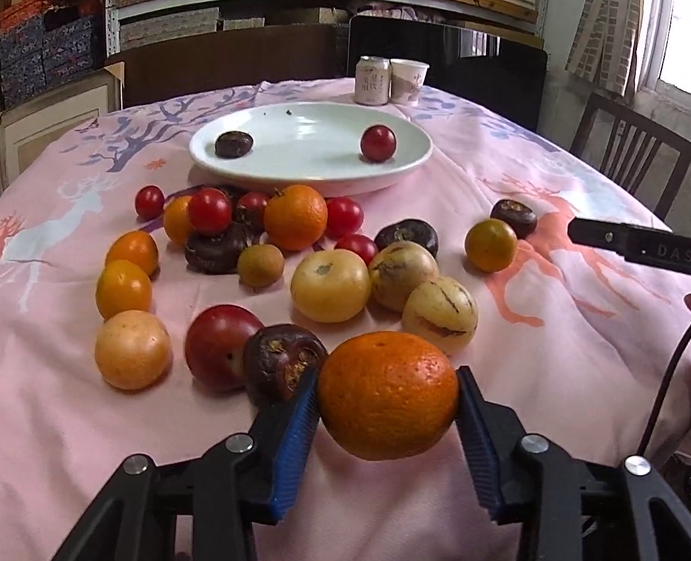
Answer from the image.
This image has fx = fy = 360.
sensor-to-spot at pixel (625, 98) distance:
1.024 metres.
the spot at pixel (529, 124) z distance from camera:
1.458 metres.
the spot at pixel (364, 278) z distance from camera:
0.188 metres.
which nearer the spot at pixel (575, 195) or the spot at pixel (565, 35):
The spot at pixel (575, 195).
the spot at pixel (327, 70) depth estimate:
1.228 metres.
